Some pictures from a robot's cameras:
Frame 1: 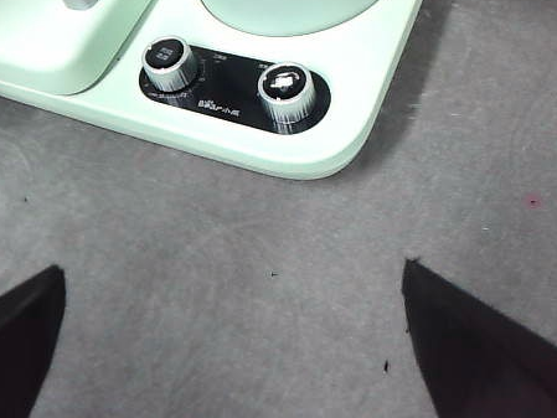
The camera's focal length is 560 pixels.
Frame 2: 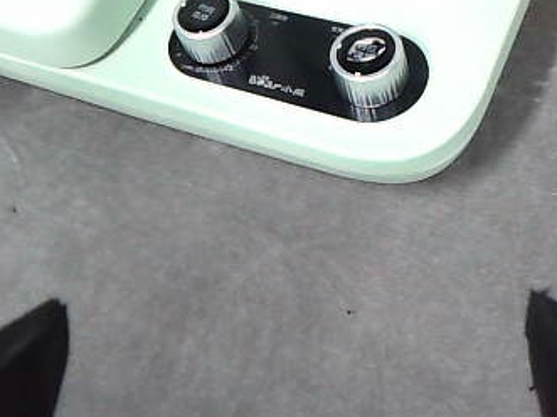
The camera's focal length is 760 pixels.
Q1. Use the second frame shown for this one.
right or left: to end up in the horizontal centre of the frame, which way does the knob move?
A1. Left.

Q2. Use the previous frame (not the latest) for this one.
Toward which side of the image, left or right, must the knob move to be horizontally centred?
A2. Right.

